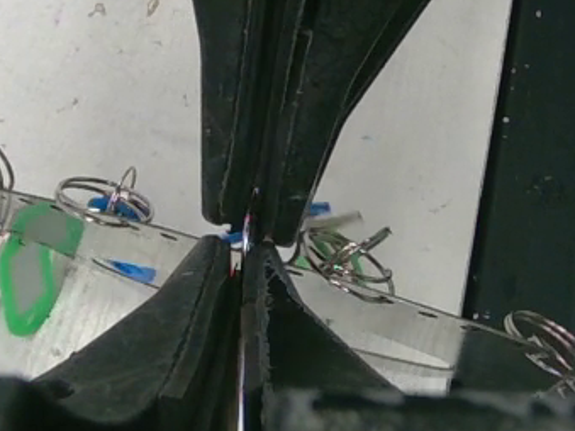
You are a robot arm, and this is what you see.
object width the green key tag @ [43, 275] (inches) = 1
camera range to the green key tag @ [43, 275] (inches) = 11
